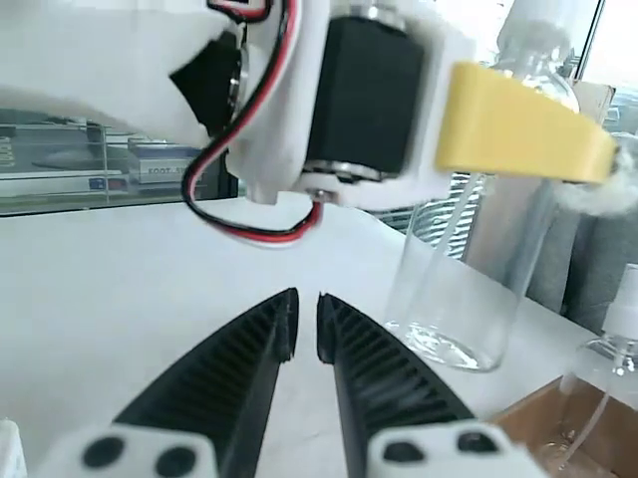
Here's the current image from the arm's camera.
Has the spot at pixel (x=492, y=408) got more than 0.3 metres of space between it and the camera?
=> Yes
